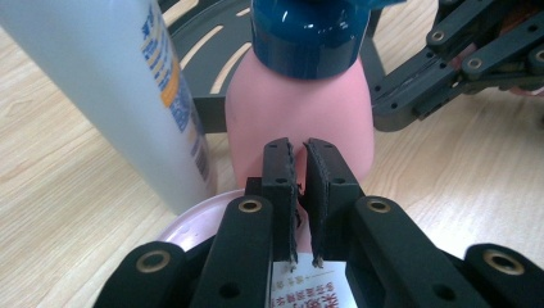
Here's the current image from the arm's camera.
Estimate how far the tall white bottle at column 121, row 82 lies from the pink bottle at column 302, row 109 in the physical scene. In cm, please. 6.0 cm
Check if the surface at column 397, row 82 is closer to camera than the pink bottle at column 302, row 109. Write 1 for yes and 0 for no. 0
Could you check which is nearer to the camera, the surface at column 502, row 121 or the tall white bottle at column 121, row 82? the tall white bottle at column 121, row 82
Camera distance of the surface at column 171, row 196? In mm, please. 153 mm
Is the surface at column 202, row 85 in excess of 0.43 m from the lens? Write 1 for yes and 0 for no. 0
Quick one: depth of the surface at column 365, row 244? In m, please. 0.064 m
